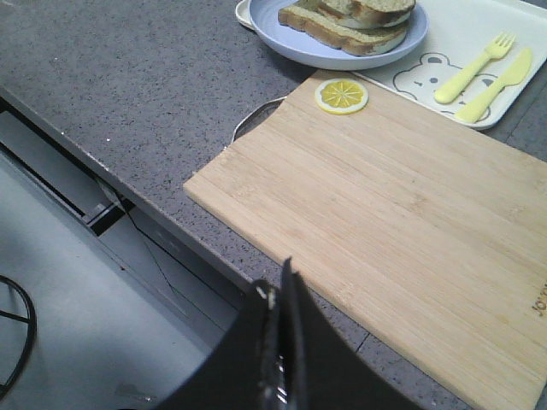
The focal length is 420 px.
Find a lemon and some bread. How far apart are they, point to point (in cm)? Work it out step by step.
Lemon: pixel (340, 96), depth ~ 46.8 cm
Bread: pixel (354, 17), depth ~ 49.0 cm
Offset in the image plane ~ 9.7 cm
Depth offset = 49.0 - 46.8 = 2.2 cm
Distance = sqrt(offset in the image plane**2 + depth offset**2) = sqrt(9.7**2 + 2.2**2) = 9.9 cm
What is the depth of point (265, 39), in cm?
50.9
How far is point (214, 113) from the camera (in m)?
0.486
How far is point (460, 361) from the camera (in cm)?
30.3
